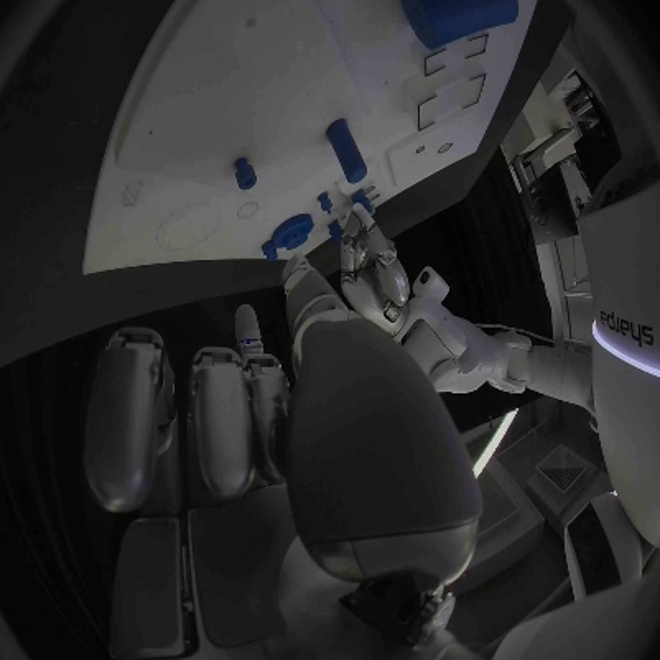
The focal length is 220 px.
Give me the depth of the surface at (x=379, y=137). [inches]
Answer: 7.6
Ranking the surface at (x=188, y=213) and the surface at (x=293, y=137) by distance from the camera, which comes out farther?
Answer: surface at (x=188, y=213)
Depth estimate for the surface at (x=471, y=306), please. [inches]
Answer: 49.6
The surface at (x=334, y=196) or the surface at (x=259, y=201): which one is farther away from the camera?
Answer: surface at (x=334, y=196)
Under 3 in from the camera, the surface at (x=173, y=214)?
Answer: No
